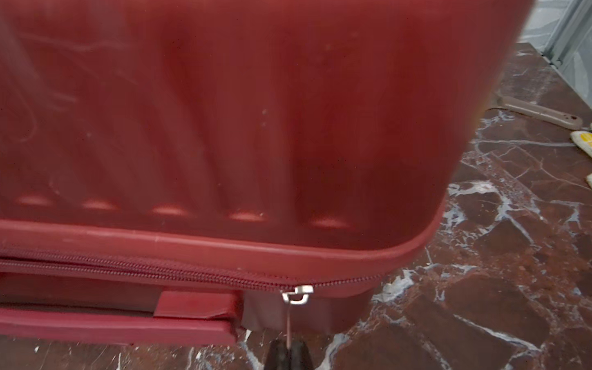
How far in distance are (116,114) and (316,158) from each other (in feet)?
0.152

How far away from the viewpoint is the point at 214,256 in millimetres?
89

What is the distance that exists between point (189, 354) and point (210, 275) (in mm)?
166

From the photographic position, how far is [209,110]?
60 mm

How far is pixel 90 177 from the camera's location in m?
0.073

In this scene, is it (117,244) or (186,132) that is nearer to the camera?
(186,132)

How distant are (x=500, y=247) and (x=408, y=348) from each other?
133 millimetres

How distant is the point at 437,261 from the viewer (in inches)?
10.17

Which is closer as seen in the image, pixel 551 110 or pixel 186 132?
pixel 186 132

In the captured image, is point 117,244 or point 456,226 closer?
point 117,244

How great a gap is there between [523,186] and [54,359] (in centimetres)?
48.0

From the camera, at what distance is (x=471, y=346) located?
213mm

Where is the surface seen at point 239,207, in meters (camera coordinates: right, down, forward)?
(-0.016, 0.006, 0.078)

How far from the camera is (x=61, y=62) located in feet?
0.180

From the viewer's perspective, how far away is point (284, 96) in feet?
0.191

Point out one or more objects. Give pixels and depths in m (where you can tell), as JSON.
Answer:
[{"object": "carry handle", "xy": [64, 321]}, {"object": "slider", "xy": [297, 292], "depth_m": 0.108}, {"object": "zipper", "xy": [140, 267], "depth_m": 0.093}]

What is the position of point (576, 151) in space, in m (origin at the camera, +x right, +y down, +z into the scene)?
(0.331, -0.036, 0.339)

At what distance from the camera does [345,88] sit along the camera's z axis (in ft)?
0.184
